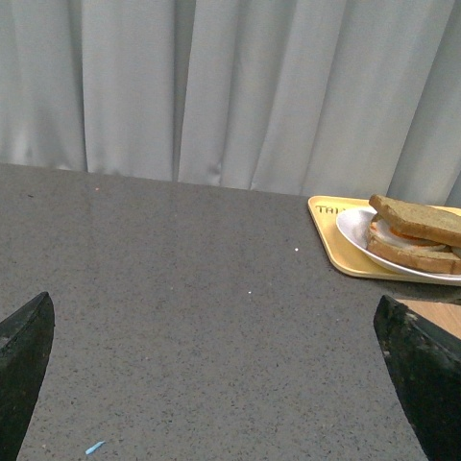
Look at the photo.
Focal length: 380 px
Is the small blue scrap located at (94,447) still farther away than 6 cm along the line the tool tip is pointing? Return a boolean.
true
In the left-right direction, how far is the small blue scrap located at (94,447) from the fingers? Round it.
8 cm left
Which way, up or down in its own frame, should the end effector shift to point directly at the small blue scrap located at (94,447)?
down
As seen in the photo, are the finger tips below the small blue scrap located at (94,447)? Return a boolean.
false
